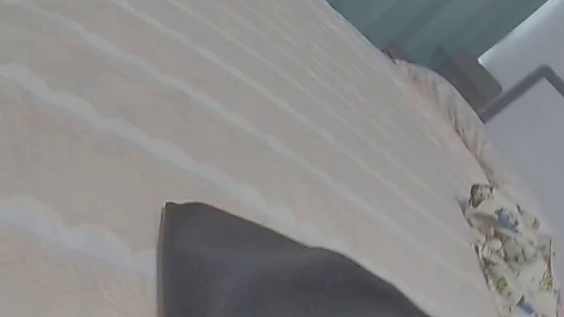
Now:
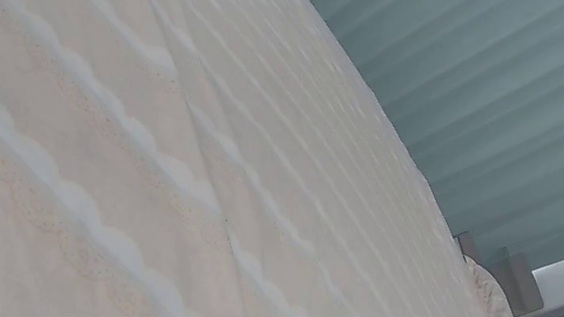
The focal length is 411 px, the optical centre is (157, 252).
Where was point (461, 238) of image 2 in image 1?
[388, 49]
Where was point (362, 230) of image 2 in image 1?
out of view
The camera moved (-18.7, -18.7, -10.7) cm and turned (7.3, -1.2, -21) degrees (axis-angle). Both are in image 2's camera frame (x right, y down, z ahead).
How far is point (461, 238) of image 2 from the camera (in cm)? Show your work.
Same point in image 1: (388, 49)
Lens distortion: too large to triangulate
Depth by eye ≈ 166.0 cm
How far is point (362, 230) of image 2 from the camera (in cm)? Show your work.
Same point in image 1: out of view, so can't triangulate
Depth by eye ≈ 47.5 cm
